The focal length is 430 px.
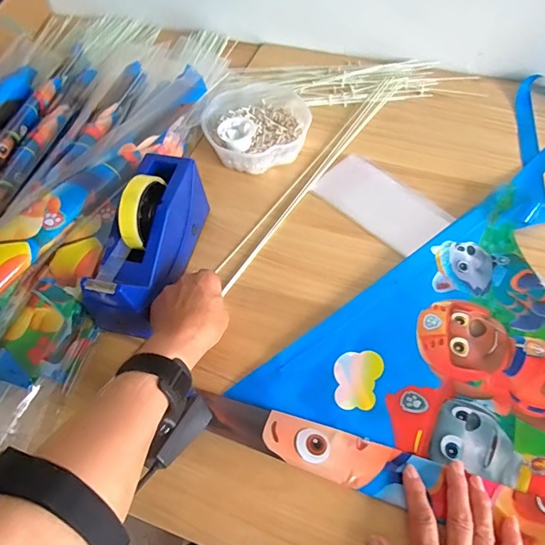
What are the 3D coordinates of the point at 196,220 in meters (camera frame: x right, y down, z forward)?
(-0.097, -0.067, 0.543)

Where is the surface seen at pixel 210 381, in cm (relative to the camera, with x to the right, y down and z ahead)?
(-6.7, 11.7, 45.8)

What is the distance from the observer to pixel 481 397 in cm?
43.5

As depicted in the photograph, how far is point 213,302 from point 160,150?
0.254m

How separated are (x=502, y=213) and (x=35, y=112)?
68.3cm

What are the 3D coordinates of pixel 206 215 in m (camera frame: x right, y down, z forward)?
(-0.088, -0.075, 0.568)

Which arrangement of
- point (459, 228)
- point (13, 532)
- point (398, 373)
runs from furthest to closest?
point (459, 228), point (398, 373), point (13, 532)

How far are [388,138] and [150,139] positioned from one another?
35.2 cm

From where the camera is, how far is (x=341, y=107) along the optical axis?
0.693 meters

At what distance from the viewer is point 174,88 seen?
0.630 meters

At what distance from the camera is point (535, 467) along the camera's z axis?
0.400 meters

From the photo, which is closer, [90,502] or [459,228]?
[90,502]

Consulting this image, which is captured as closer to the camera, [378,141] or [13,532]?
[13,532]

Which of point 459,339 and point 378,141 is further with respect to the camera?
point 378,141

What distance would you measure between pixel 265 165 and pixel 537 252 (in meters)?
0.374

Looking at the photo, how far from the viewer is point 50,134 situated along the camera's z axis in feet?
2.083

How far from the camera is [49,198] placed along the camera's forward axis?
489 millimetres

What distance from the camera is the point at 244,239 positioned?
1.852 feet

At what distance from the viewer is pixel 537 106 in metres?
0.677

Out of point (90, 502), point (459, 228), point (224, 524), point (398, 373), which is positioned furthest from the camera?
point (459, 228)

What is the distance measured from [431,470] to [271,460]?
151mm

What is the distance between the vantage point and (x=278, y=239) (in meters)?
0.557

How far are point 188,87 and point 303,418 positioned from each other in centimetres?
48.0
